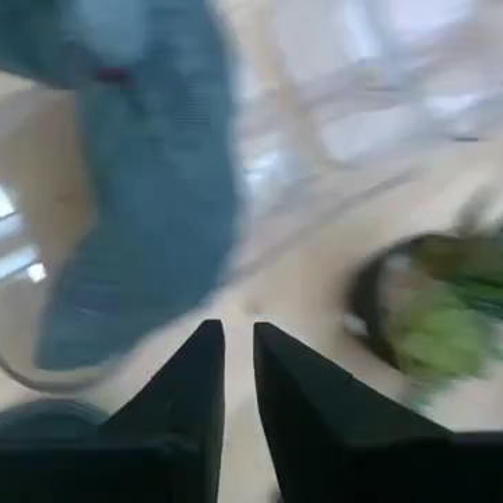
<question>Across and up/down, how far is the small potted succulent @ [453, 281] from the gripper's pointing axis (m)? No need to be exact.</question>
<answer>0.16 m right; 0.06 m down</answer>
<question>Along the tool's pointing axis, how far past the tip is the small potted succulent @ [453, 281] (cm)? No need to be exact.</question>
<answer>approximately 17 cm</answer>
